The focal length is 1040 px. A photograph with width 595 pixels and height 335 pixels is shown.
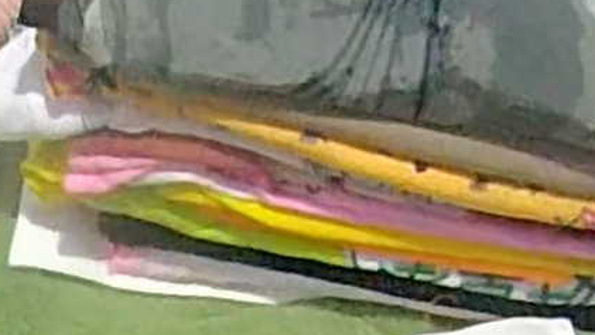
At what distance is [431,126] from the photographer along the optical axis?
0.409m

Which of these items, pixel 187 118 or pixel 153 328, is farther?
pixel 153 328

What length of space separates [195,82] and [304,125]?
0.047 metres

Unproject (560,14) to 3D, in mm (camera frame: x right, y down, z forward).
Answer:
(101, -59, 399)

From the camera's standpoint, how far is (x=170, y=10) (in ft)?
1.296

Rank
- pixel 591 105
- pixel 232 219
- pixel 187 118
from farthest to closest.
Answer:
pixel 232 219 → pixel 187 118 → pixel 591 105

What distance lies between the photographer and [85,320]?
1.692 ft

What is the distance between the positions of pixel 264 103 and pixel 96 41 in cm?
6.9

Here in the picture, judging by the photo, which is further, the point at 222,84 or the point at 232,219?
the point at 232,219

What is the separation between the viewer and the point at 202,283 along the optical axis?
0.522 m

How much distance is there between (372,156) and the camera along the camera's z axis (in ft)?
1.394

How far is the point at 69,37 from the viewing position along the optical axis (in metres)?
0.399

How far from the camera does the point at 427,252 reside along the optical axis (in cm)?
47.5

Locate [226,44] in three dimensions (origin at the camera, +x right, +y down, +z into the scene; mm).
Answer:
(-27, -47, 396)

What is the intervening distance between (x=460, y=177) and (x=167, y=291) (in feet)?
0.583

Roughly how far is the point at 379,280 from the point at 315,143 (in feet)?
0.329

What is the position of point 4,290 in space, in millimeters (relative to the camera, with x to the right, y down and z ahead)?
(-145, 61, 513)

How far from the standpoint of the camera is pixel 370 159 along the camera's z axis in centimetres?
42.5

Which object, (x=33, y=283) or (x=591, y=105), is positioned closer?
(x=591, y=105)

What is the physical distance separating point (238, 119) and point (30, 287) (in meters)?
0.166

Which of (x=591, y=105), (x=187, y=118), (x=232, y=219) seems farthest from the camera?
(x=232, y=219)

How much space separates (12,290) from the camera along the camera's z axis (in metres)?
0.513

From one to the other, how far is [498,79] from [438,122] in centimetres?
3.0
